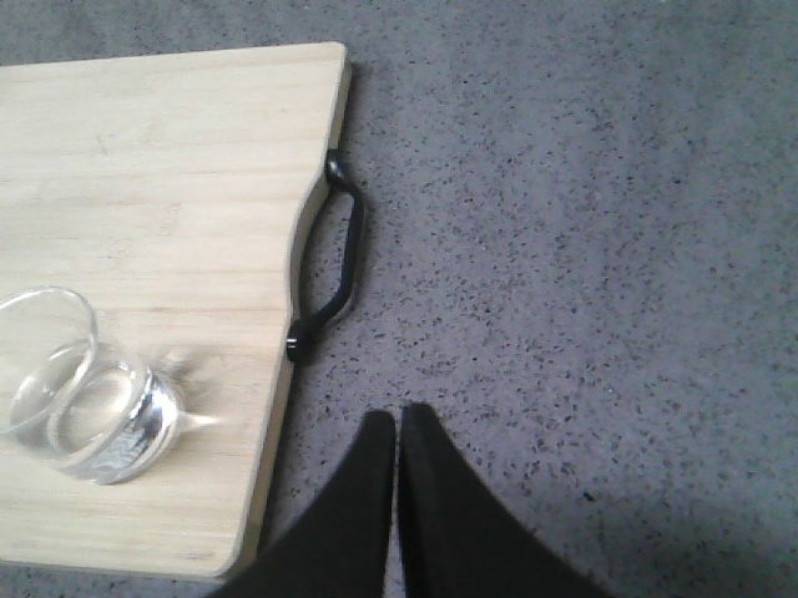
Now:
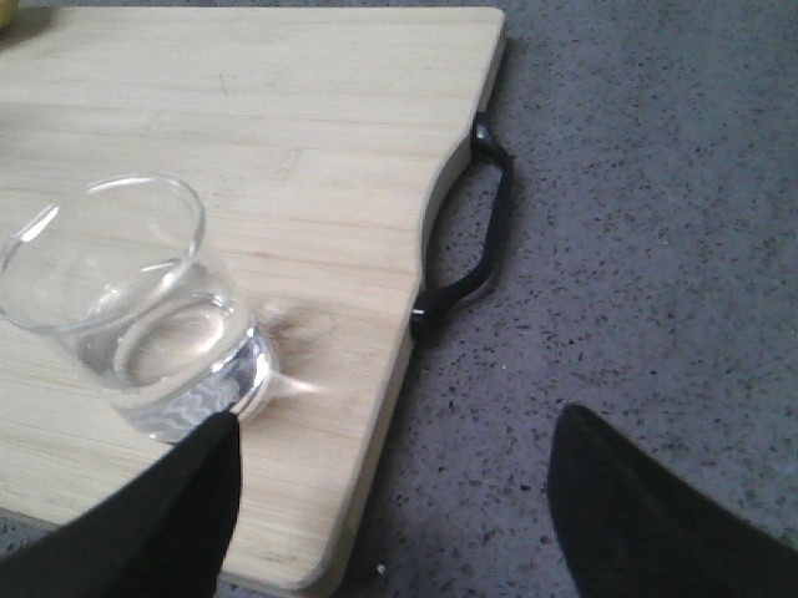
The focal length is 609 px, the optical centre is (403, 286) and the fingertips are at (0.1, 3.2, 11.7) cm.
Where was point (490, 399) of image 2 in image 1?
[357, 399]
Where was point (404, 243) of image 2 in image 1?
[275, 283]
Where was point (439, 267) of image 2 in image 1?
[310, 293]
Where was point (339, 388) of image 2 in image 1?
[233, 416]
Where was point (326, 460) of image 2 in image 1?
[228, 476]
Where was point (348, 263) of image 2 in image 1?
[231, 307]
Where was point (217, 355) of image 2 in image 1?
[129, 411]
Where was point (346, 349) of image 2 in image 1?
[235, 383]
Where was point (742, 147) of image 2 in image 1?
[543, 154]
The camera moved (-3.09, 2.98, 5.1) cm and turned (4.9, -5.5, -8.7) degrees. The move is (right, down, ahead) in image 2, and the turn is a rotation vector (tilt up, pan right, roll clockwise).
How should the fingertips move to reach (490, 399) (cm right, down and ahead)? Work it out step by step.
Same point in image 1: (357, 399)
Lens distortion: small
Without the rotation = (357, 399) rotated by (-4.9, 5.5, 8.7) degrees = (394, 449)
Parallax in x = 394 - 490 = -96 px
Pixels from centre = 394 - 403 = -9 px
Depth = (focal length * move right - pixels from centre * move ahead) / parallax = (609 * (-3.09) - (-9) * 5.1) / (-96) = (-1881.81 - (-45.9)) / (-96) = -1835.91 / (-96) = 19.1 cm
Right of the camera = (x - centre x) * depth / focal length = (490 - 403) * 19.1 / 609 = 2.7 cm
Down from the camera = (y - centre y) * depth / focal length = (399 - 286) * 19.1 / 609 = 3.5 cm
From the fingertips = (right, down, depth) - fingertips = (2.7, 3.5, 19.1) - (0.1, 3.2, 11.7) = (2.6, 0.3, 7.4) cm
Between the fingers? no
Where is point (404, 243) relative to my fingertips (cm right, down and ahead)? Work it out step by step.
Same point in image 1: (275, 283)
Lens distortion: small
Without the rotation = (275, 283) rotated by (-4.9, 5.5, 8.7) degrees = (333, 320)
Parallax in y = 320 - 243 = 77 px
Pixels from centre = 320 - 286 = 34 px
Depth = (focal length * move down - pixels from centre * move ahead) / parallax = (609 * 2.98 - 34 * 5.1) / 77 = (1814.82 - 173.4) / 77 = 1641.42 / 77 = 21.3 cm
Right of the camera = (x - centre x) * depth / focal length = (404 - 403) * 21.3 / 609 = 0.0 cm
Down from the camera = (y - centre y) * depth / focal length = (243 - 286) * 21.3 / 609 = -1.5 cm
From the fingertips = (right, down, depth) - fingertips = (0.0, -1.5, 21.3) - (0.1, 3.2, 11.7) = (-0.1, -4.7, 9.6) cm
Between the fingers? no
